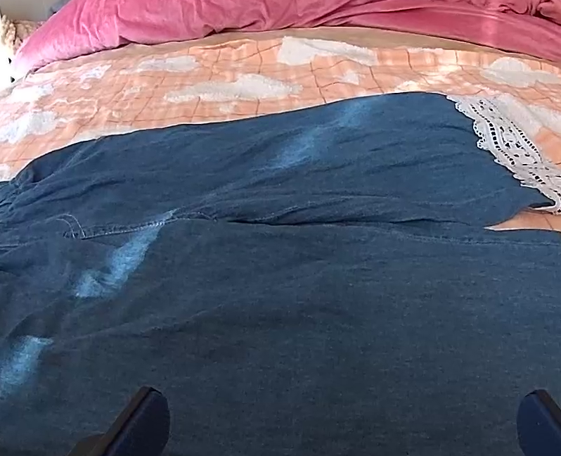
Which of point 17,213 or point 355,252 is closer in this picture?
point 355,252

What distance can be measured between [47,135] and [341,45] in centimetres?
42.2

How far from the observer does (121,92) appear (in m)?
0.589

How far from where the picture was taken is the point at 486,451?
14.4cm

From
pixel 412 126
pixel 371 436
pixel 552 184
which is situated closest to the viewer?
pixel 371 436

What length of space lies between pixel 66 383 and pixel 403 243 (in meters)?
0.204

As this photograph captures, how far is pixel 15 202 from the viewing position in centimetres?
32.8

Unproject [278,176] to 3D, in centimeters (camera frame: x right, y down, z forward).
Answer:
(-0.2, -3.9, 32.3)

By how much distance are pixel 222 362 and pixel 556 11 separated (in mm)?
827

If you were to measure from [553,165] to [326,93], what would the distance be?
26.0 cm

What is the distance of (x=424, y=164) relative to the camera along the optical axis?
332mm

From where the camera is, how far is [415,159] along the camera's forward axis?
0.332m

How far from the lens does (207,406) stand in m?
0.180

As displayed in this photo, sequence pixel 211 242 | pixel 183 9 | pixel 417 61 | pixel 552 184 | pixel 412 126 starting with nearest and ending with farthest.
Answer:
pixel 211 242
pixel 552 184
pixel 412 126
pixel 417 61
pixel 183 9

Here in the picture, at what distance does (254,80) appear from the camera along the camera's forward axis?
21.43 inches

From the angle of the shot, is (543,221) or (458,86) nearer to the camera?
(543,221)

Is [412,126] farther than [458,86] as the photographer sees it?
No

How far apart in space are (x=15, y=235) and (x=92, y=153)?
11.1 cm

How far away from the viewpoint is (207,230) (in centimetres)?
26.8

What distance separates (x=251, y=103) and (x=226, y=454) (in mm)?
396

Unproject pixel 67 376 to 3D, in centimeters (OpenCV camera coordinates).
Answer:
(-11.5, 7.4, 19.9)

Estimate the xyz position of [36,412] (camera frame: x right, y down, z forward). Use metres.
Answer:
(-0.132, 0.090, 0.185)

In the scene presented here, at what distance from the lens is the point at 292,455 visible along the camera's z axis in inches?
6.23
